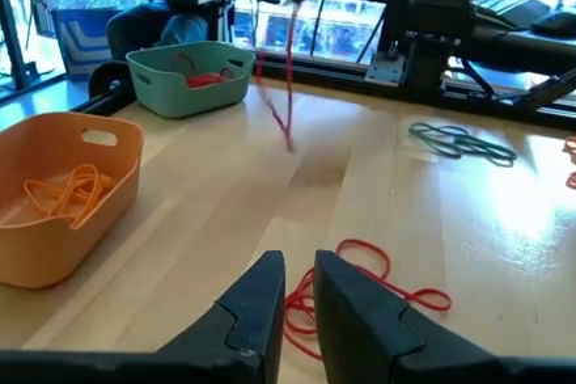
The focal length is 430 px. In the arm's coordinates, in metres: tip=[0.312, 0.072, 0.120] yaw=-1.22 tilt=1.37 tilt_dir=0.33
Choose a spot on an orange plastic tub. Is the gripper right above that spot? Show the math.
Orange plastic tub: pixel (11, 245)
Where the gripper would land: below the picture
Gap right in the picture ≈ -0.142 m
Gap up in the picture ≈ 0.105 m
Picture right, in the arm's axes = (cos(yaw), sin(yaw)) = (cos(-1.22), sin(-1.22)) = (0.344, -0.939)
Picture up, in the arm's axes = (-sin(yaw), cos(yaw)) = (0.939, 0.344)
Move = gap right · picture right + gap up · picture up = -0.142 · (0.344, -0.939) + 0.105 · (0.939, 0.344) = (0.050, 0.169) m
Target = tip + move = (0.312, 0.072) + (0.050, 0.169) = (0.362, 0.241) m
Length of the move = √(0.050² + 0.169²) = 0.176 m
Lined up (within 0.02 m)? 0.176 ≥ 0.02, so no
